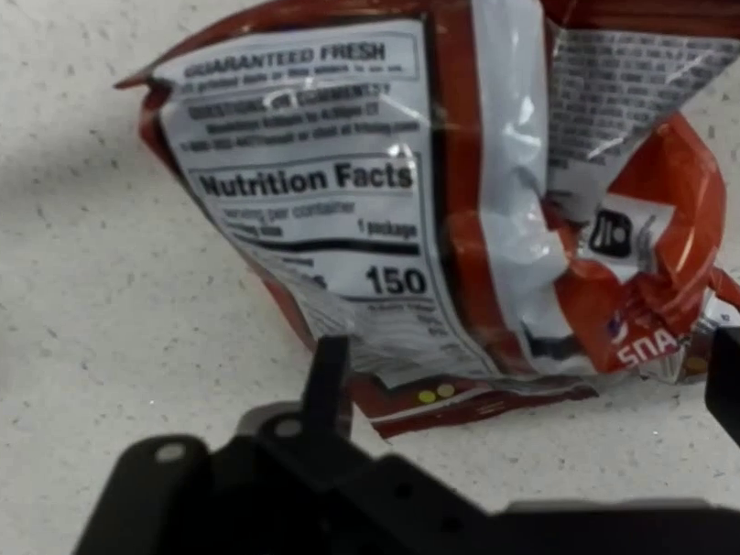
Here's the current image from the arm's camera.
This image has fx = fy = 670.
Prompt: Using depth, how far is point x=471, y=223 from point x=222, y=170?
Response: About 1.9 inches.

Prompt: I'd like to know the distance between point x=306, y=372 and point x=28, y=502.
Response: Somewhere around 5.6 inches.

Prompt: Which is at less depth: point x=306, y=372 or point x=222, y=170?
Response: Point x=222, y=170 is closer.

